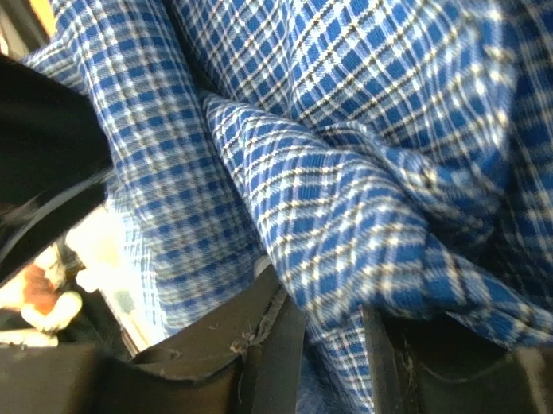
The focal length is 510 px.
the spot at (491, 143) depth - 0.093 meters
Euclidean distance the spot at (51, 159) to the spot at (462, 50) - 0.141 meters
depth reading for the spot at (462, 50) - 0.092 meters
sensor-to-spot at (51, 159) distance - 0.181 meters
